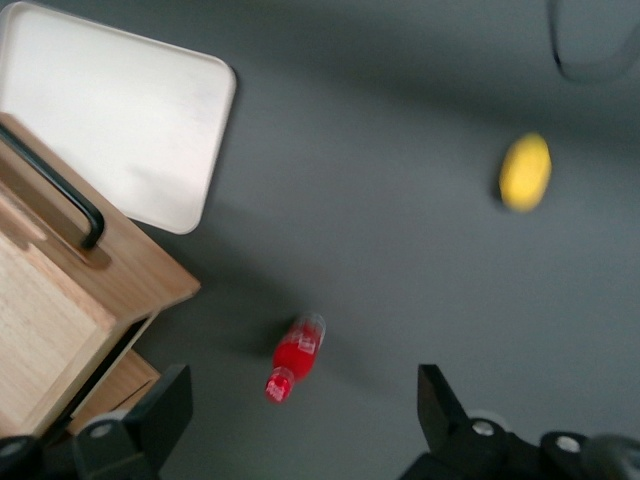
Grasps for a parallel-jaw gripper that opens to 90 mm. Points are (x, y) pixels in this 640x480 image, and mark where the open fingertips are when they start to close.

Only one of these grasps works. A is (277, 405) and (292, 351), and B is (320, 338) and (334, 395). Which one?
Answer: A

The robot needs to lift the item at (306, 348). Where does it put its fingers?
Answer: [[270, 349], [282, 406]]

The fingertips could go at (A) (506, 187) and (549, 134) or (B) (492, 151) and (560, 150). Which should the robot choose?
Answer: B

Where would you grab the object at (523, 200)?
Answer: [[497, 166], [548, 180]]

